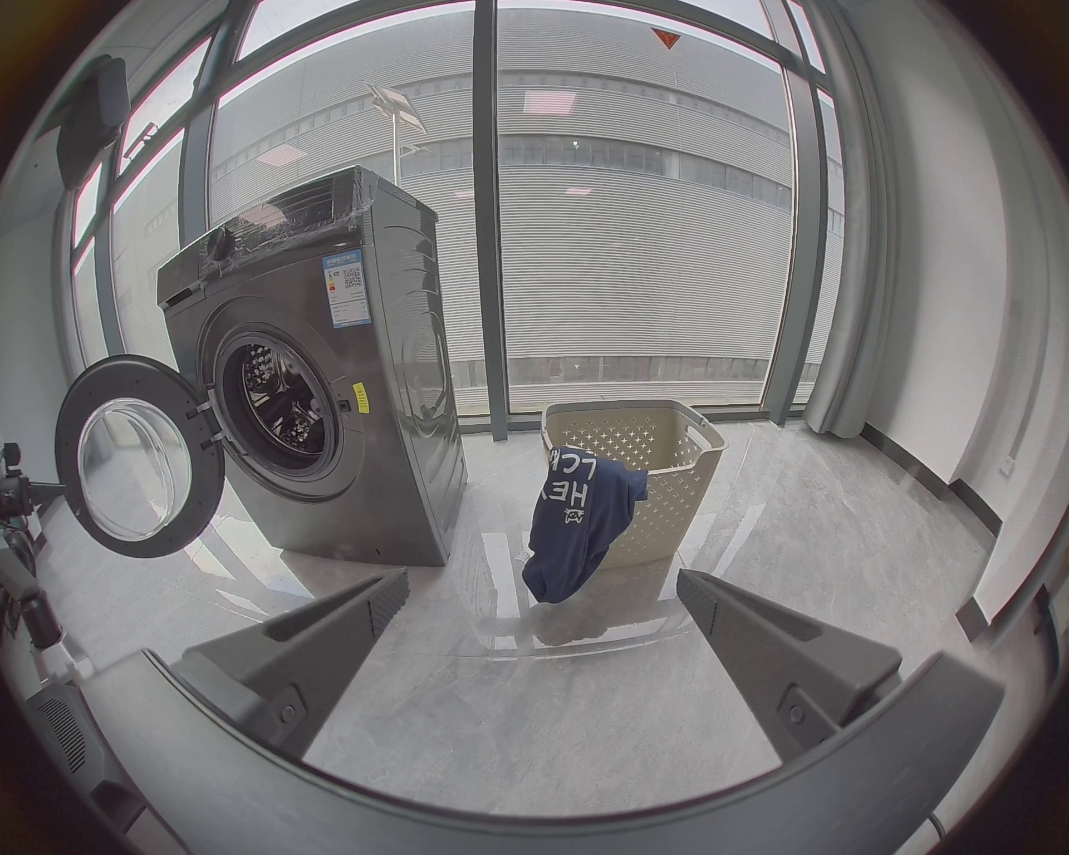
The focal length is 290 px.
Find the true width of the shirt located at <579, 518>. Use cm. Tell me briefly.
The span of the shirt located at <579, 518> from edge to edge is 16.0 centimetres.
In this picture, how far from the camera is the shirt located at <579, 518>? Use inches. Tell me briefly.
The shirt located at <579, 518> lies at roughly 18.7 inches from the camera.
